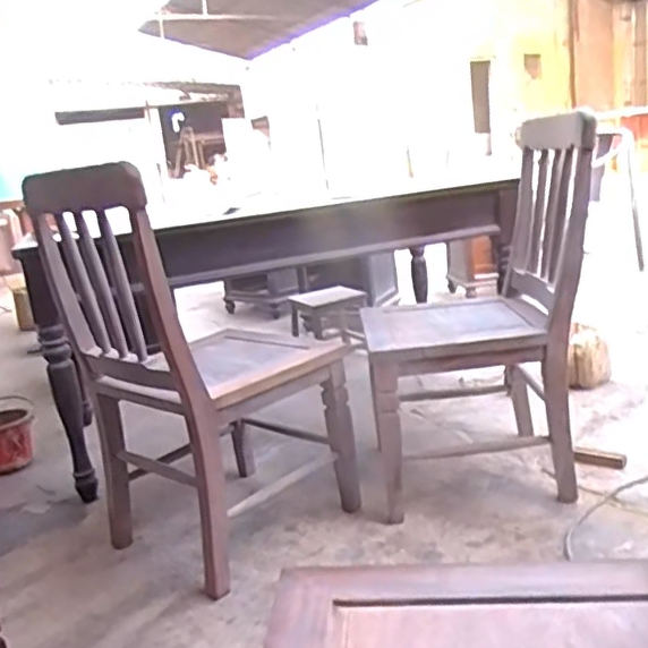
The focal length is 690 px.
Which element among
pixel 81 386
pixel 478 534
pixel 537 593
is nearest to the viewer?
pixel 537 593

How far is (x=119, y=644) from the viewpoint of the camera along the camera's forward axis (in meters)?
1.408

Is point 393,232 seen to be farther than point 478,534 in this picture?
Yes

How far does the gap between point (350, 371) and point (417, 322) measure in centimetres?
52.3

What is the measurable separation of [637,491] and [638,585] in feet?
3.737

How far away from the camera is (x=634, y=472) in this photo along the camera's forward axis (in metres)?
1.827

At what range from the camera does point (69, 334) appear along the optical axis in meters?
1.757

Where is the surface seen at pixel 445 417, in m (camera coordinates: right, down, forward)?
(0.419, 0.322, 2.371)

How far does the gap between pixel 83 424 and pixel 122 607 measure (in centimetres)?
72.2

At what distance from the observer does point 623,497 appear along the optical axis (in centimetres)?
172.7

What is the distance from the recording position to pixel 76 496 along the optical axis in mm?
2045

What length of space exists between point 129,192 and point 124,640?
2.985 ft

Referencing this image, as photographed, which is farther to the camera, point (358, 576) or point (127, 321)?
point (127, 321)

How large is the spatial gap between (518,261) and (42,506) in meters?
1.560

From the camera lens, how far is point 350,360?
2.311 meters

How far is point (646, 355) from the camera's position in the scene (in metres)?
2.704

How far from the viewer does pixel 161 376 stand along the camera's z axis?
1.486m

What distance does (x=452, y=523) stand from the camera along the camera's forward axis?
5.517 ft

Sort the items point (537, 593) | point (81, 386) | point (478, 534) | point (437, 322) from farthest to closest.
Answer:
point (81, 386)
point (437, 322)
point (478, 534)
point (537, 593)

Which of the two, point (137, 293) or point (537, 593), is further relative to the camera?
point (137, 293)

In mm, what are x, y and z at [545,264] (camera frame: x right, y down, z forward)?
(573, -154, 1781)

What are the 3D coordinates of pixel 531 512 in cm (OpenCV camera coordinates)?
(51.4, 46.6, 170.3)

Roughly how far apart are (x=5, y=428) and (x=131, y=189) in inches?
60.96
